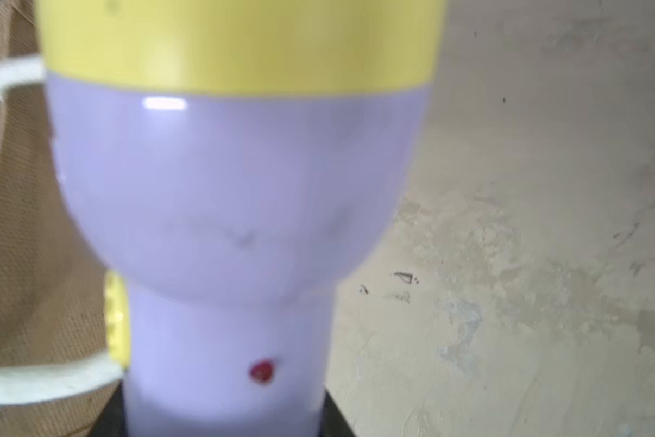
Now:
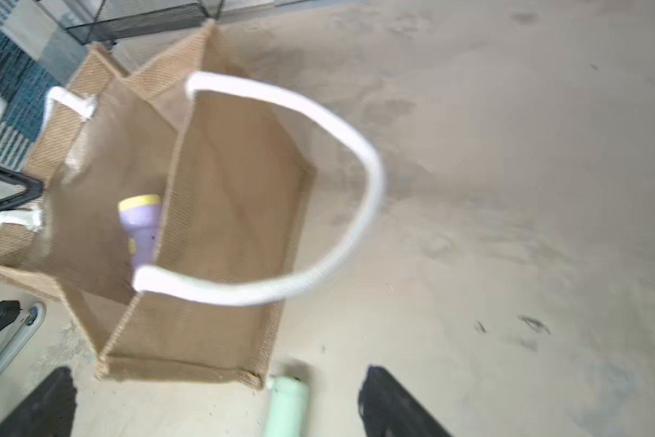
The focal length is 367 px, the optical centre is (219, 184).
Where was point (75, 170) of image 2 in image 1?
out of view
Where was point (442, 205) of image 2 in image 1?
hidden
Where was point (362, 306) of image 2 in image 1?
hidden
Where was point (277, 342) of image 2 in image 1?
hidden
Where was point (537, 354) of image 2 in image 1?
[410, 304]
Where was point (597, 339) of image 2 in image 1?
[453, 280]
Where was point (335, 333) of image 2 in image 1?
hidden
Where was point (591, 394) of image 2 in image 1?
[452, 330]
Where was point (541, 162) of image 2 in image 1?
hidden
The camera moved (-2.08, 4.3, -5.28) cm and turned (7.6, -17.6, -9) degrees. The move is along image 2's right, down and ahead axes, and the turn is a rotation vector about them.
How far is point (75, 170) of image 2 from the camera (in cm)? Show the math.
In image 1: out of view, so can't triangulate
Depth by eye ≈ 38.3 cm
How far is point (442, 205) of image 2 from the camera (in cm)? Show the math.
In image 1: hidden, so can't triangulate
Depth by eye ≈ 38.2 cm
